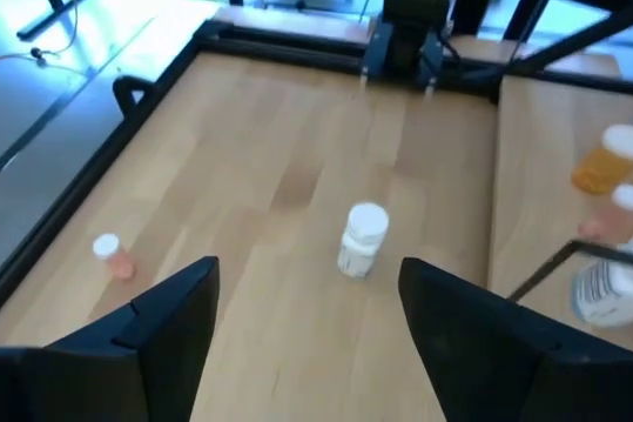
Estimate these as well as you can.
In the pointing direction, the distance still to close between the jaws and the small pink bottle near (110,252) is 25.3 centimetres.
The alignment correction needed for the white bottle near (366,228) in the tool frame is 7.8 centimetres right and 8.2 centimetres down.
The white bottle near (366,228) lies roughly 26.8 centimetres from the fingertips.
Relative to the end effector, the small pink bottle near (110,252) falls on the left.
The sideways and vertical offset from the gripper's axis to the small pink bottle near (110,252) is 17.8 centimetres left and 11.3 centimetres down.
